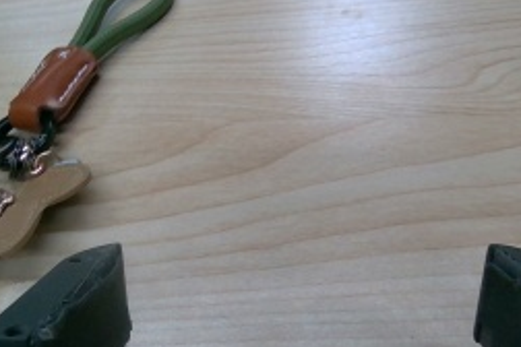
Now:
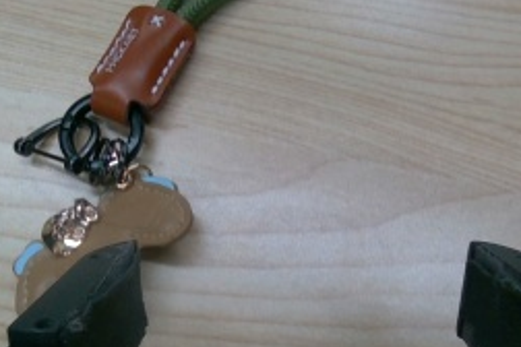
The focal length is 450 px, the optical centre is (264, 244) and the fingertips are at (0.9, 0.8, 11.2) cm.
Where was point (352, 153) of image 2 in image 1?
[237, 118]
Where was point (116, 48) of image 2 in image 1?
[32, 79]
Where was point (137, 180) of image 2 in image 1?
[48, 167]
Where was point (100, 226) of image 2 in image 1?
[14, 205]
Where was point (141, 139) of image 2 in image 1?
[52, 137]
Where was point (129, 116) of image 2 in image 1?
[40, 122]
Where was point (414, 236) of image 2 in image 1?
[303, 165]
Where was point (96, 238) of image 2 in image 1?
[9, 215]
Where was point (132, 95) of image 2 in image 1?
[41, 104]
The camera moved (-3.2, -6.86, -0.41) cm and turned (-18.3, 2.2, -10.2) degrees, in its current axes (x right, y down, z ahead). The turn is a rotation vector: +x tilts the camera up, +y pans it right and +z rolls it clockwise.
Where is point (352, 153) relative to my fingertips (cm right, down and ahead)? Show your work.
In image 1: (237, 118)
Lens distortion: small
With the camera's turn undone = (237, 118) rotated by (18.3, -2.2, 10.2) degrees = (255, -64)
Shift in y = -64 − 153 = -217 px
Pixels from centre = -64 − 244 = -308 px
Depth = (focal length × move down − pixels from centre × move ahead) / shift = (450 × (-6.86) − (-308) × (-0.41)) / (-217) = (-3087 − 126.28) / (-217) = -3213.28 / (-217) = 14.8 cm
Right of the camera = (x − centre x) × depth / focal length = (352 − 264) × 14.8 / 450 = 2.9 cm
Down from the camera = (y − centre y) × depth / focal length = (153 − 244) × 14.8 / 450 = -3.0 cm
From the fingertips = (right, down, depth) − fingertips = (2.9, -3.0, 14.8) − (0.9, 0.8, 11.2) = (2.0, -3.8, 3.6) cm
If I closed now, would that point be between the fingertips? no
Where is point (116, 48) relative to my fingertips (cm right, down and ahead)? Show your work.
In image 1: (32, 79)
Lens distortion: small
With the camera's turn undone = (32, 79) rotated by (18.3, -2.2, 10.2) degrees = (11, -174)
Shift in y = -174 − 48 = -222 px
Pixels from centre = -174 − 244 = -418 px
Depth = (focal length × move down − pixels from centre × move ahead) / shift = (450 × (-6.86) − (-418) × (-0.41)) / (-222) = (-3087 − 171.38) / (-222) = -3258.38 / (-222) = 14.7 cm
Right of the camera = (x − centre x) × depth / focal length = (116 − 264) × 14.7 / 450 = -4.8 cm
Down from the camera = (y − centre y) × depth / focal length = (48 − 244) × 14.7 / 450 = -6.4 cm
From the fingertips = (right, down, depth) − fingertips = (-4.8, -6.4, 14.7) − (0.9, 0.8, 11.2) = (-5.7, -7.2, 3.5) cm
If I closed now, would that point be between the fingertips? no
